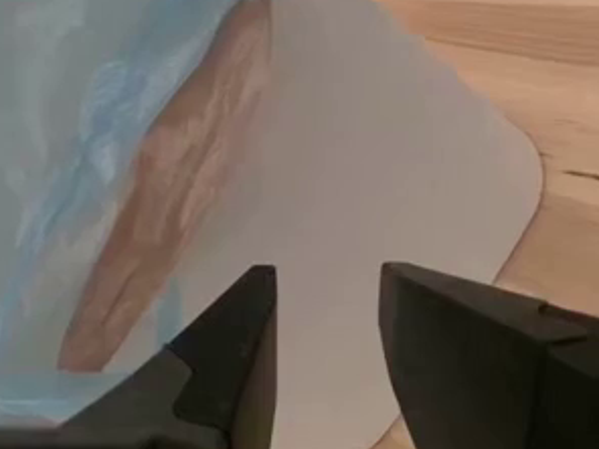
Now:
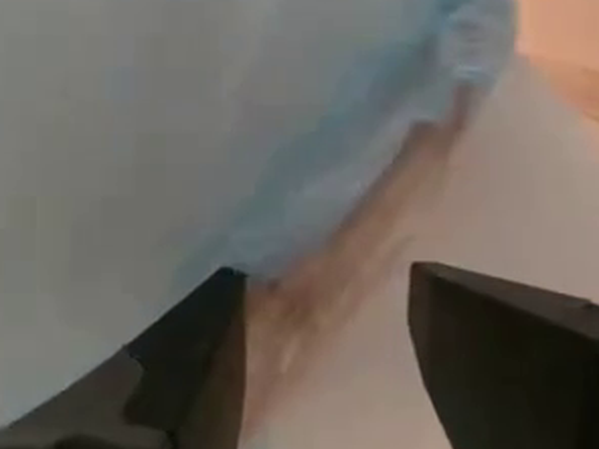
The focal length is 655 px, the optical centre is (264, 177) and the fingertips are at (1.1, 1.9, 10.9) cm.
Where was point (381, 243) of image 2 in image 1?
[233, 95]
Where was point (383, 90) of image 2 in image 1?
out of view
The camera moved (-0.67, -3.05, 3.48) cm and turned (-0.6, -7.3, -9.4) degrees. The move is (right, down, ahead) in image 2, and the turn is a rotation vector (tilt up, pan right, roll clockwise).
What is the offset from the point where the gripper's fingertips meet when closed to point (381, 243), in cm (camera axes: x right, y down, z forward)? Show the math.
Match in image 1: (233, 95)
Lens distortion: small
Without the rotation = (233, 95) rotated by (0.6, 7.3, 9.4) degrees = (331, 91)
Shift in y = 91 - 243 = -152 px
Pixels from centre = 91 - 177 = -86 px
Depth = (focal length * move down - pixels from centre * move ahead) / shift = (655 * (-3.05) - (-86) * 3.48) / (-152) = (-1997.75 - (-299.28)) / (-152) = -1698.47 / (-152) = 11.2 cm
Right of the camera = (x - centre x) * depth / focal length = (381 - 264) * 11.2 / 655 = 2.0 cm
Down from the camera = (y - centre y) * depth / focal length = (243 - 177) * 11.2 / 655 = 1.1 cm
Offset = (right, down, depth) - fingertips = (2.0, 1.1, 11.2) - (1.1, 1.9, 10.9) = (0.9, -0.8, 0.3) cm
If I closed now, would that point be between the fingertips? maybe
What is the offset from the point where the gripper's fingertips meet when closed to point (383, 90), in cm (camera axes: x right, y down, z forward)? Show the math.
Match in image 1: out of view, so can't triangulate
Depth ~ 9.8 cm
Right of the camera = (x - centre x) * depth / focal length = (383 - 264) * 9.8 / 655 = 1.8 cm
Down from the camera = (y - centre y) * depth / focal length = (90 - 177) * 9.8 / 655 = -1.3 cm
Offset = (right, down, depth) - fingertips = (1.8, -1.3, 9.8) - (1.1, 1.9, 10.9) = (0.7, -3.2, -1.1) cm
If I closed now, would that point be between the fingertips? no
